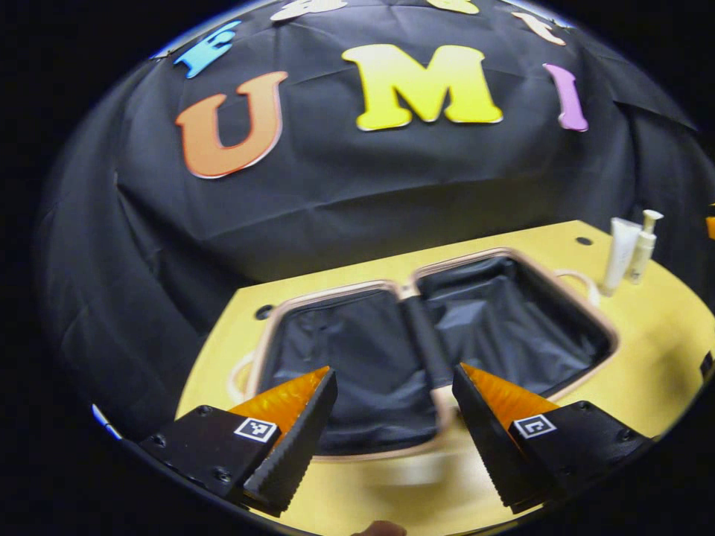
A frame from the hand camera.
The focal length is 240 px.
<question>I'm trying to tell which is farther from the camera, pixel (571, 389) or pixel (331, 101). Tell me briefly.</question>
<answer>Pixel (331, 101), it's more distant.</answer>
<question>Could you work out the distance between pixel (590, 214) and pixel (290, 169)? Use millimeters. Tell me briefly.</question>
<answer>Roughly 902 mm.</answer>
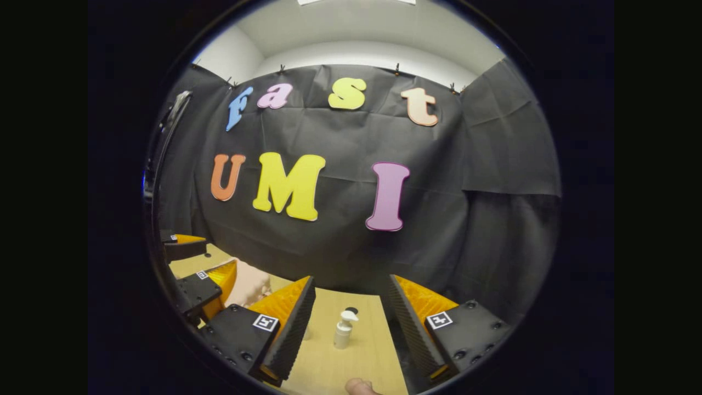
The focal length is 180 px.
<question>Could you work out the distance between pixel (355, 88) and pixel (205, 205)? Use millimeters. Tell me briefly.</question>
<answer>Roughly 1140 mm.</answer>
